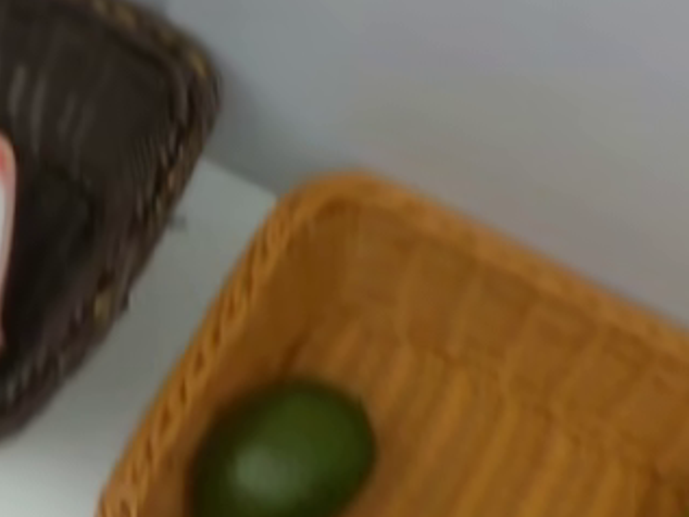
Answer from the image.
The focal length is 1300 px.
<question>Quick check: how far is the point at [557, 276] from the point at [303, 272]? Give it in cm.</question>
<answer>10</answer>
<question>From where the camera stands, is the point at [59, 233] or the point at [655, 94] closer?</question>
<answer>point at [655, 94]</answer>
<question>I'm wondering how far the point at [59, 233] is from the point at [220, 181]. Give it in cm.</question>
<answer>9</answer>
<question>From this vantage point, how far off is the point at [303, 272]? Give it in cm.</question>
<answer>53</answer>
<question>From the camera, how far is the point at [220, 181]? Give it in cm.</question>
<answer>60</answer>
